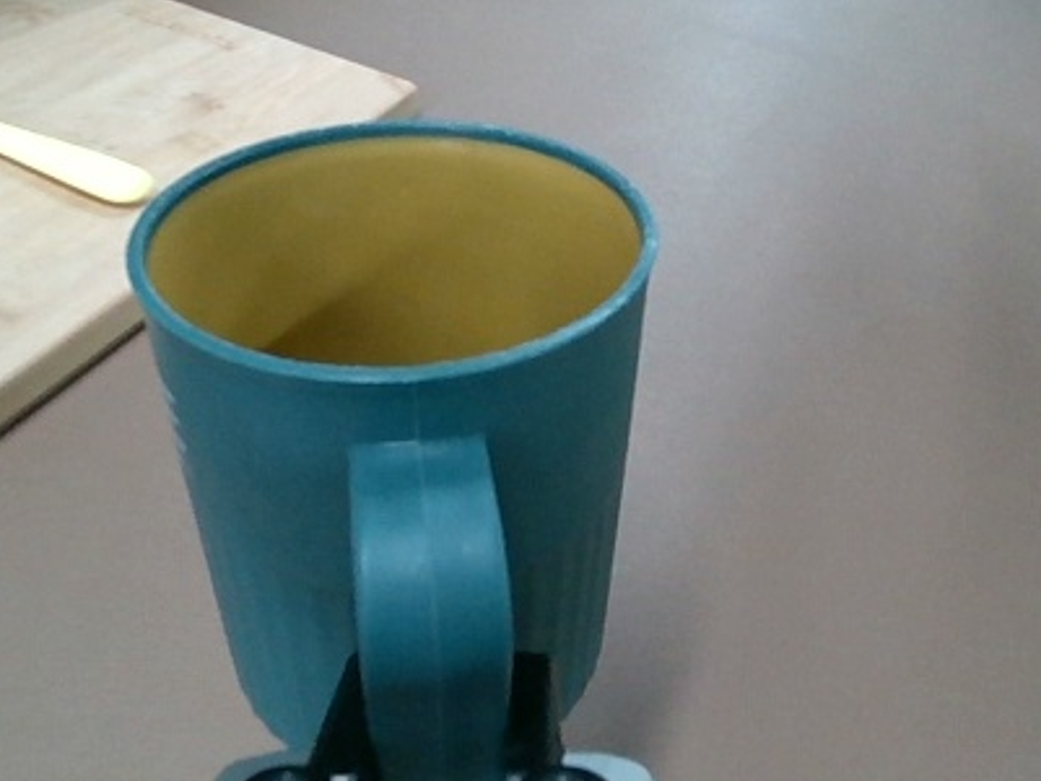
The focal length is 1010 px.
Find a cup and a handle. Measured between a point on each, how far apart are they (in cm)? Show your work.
Cup: pixel (390, 307), depth ≈ 19.6 cm
Handle: pixel (432, 566), depth ≈ 11.7 cm
Difference across the image ≈ 3.5 cm
Depth difference = 19.6 − 11.7 = 7.9 cm
Distance = √(difference across the image² + depth difference²) = √(3.5² + 7.9²) = 8.6 cm
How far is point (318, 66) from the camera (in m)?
0.48
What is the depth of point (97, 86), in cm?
43.1
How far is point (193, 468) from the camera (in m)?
0.15
